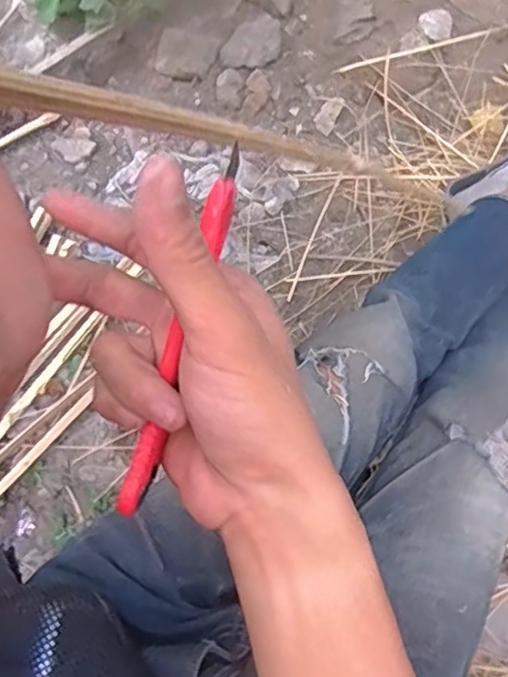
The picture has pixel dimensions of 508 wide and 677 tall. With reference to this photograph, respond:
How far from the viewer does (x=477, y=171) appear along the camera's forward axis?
99.8 centimetres

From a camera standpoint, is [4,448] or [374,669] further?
[4,448]

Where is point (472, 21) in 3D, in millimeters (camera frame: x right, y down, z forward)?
(402, -579, 1101)

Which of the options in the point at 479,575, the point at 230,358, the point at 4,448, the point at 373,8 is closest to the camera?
the point at 230,358

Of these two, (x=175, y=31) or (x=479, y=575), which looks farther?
(x=175, y=31)

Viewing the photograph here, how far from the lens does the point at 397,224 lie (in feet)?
3.267

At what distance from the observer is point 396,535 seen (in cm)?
50.5

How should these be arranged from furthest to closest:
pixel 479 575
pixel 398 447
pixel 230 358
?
1. pixel 398 447
2. pixel 479 575
3. pixel 230 358

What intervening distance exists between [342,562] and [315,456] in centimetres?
4.6

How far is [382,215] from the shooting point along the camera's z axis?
1005mm

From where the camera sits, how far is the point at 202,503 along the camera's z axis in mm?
242

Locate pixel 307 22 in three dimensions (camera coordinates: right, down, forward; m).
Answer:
(0.103, -0.581, 1.152)

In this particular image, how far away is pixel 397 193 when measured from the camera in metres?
1.021

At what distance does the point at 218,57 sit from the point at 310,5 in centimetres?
19.6

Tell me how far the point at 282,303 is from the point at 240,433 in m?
0.746

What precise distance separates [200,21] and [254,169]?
1.094ft

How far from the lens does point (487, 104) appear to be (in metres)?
1.045

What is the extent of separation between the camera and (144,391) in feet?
0.771

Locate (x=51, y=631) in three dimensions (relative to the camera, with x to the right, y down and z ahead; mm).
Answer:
(-123, 181, 376)

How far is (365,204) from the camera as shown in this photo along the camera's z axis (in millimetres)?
1018

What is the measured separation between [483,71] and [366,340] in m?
0.711

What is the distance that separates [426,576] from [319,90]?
913 mm

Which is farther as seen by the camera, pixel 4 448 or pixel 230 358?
pixel 4 448
